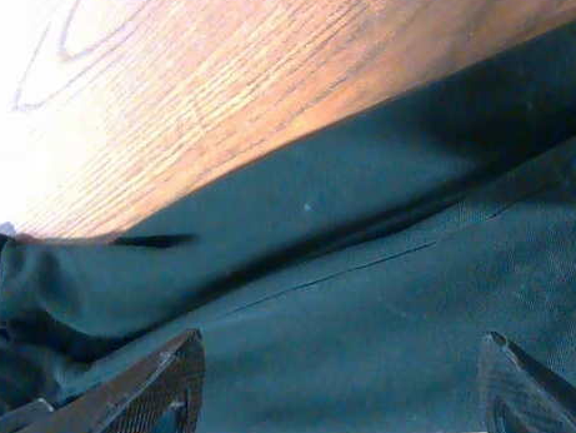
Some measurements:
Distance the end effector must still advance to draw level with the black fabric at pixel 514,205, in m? About 0.107 m.
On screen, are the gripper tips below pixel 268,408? No.
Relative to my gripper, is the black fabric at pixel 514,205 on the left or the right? right
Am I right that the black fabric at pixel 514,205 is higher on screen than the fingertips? Yes.
